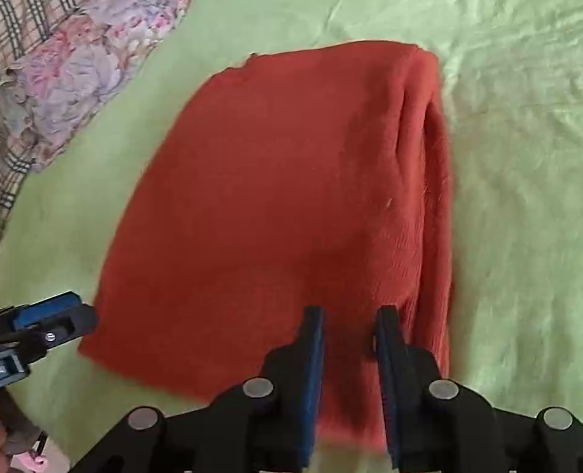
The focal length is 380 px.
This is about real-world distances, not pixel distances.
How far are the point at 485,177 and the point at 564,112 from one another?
0.249ft

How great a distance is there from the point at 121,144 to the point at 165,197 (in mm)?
277

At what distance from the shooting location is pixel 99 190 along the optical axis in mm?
430

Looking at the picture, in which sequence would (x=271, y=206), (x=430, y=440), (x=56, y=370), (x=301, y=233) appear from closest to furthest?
1. (x=430, y=440)
2. (x=301, y=233)
3. (x=271, y=206)
4. (x=56, y=370)

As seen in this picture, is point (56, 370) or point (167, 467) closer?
point (167, 467)

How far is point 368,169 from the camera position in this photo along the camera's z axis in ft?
0.620

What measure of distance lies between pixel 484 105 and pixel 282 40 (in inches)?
11.19

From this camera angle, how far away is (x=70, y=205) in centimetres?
44.7

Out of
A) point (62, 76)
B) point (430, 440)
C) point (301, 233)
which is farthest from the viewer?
point (62, 76)

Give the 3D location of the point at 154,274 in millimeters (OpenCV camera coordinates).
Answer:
(-89, 25, 232)

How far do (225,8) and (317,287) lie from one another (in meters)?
0.572

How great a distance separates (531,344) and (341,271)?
8.6 cm

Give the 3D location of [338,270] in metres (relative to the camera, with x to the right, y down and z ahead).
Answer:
(0.020, 0.015, 0.162)

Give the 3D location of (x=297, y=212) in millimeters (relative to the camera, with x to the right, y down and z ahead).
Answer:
(3, -12, 200)

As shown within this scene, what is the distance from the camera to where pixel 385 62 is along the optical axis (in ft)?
0.800

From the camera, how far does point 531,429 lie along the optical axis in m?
0.062

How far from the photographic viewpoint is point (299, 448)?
67 millimetres

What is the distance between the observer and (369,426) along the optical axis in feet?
0.394

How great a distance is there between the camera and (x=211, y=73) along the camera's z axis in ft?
1.525

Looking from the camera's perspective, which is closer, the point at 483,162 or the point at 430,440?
the point at 430,440

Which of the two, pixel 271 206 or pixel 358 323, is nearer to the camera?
pixel 358 323

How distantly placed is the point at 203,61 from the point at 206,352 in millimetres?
448

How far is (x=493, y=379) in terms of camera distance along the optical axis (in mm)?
126
